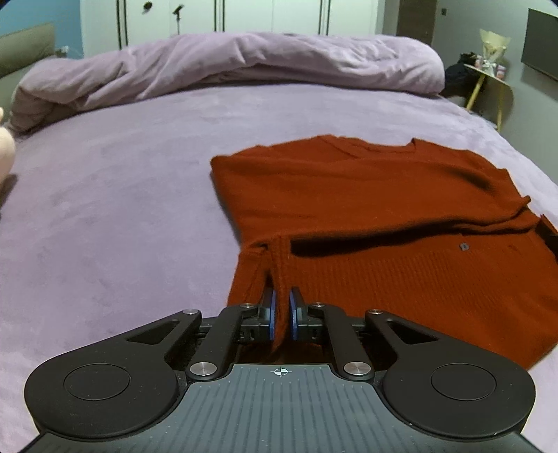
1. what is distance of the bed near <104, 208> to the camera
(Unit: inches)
Approx. 10.0 in
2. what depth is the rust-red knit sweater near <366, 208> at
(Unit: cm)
Approx. 22.6 cm
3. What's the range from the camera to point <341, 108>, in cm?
Approx. 51.6 cm
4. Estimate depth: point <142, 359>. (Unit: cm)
Approx. 6.0 cm
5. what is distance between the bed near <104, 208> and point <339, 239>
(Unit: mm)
Approx. 260 mm
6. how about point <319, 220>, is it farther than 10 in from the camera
No
